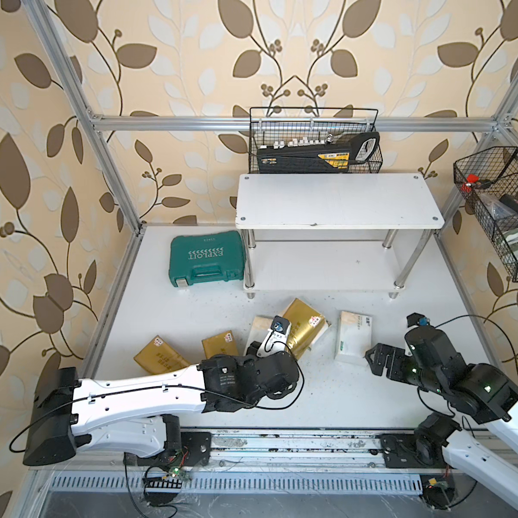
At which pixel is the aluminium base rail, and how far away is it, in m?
(312, 455), 0.753 m
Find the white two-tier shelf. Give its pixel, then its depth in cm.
(400, 205), 79.3 cm
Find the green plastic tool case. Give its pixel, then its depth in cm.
(212, 257), 106.9 cm
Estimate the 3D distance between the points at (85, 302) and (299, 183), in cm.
72.6
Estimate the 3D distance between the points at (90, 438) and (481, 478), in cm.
67.8
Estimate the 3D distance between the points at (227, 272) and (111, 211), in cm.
47.2
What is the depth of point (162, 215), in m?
1.240
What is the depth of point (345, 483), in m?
0.715
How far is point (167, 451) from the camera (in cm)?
62.7
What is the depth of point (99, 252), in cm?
103.2
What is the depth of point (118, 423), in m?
0.454
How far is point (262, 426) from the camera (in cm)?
79.9
